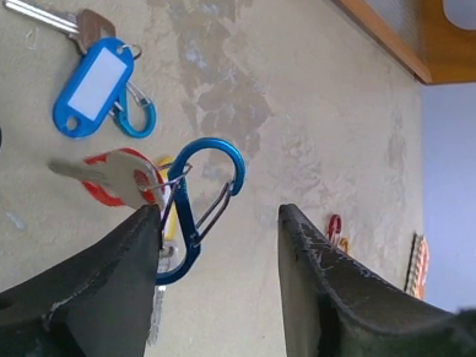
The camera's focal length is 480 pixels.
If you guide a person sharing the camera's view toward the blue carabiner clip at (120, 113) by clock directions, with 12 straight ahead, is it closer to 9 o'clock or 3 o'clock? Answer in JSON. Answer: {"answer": "9 o'clock"}
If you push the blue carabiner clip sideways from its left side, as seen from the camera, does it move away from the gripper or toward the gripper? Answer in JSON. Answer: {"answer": "toward the gripper"}
